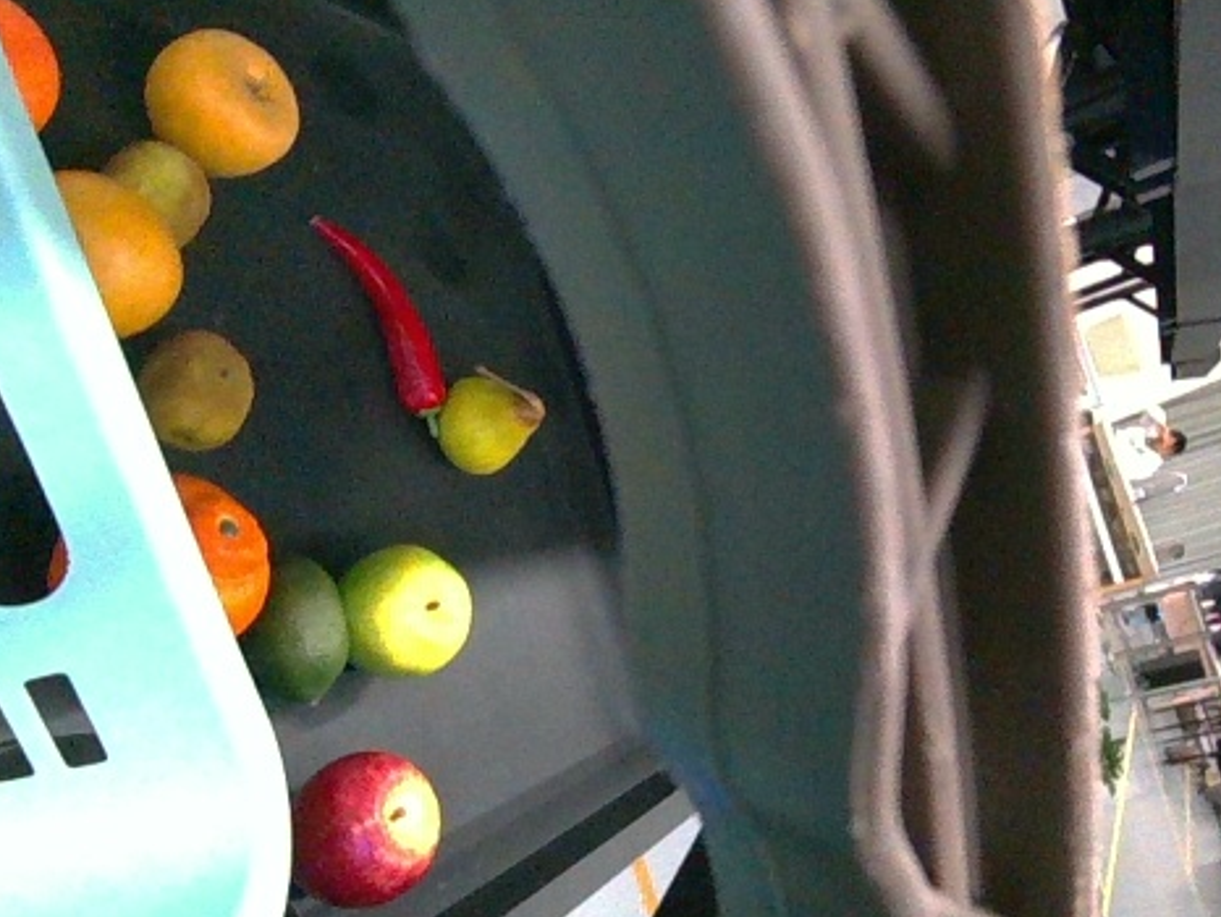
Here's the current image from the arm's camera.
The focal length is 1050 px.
If someone said the orange near <127, 239> is to the right of the lemon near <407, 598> in this photo, would they be right?
Answer:
No.
In which direction, leftward or rightward from the camera, would a sideways sweep of the lemon bring it into contact with the orange near <127, 239>?
Answer:
Leftward.
Would rotating the camera to the left push the pale blue basket near <145, 855> further from the centre of view?
Answer:
No.
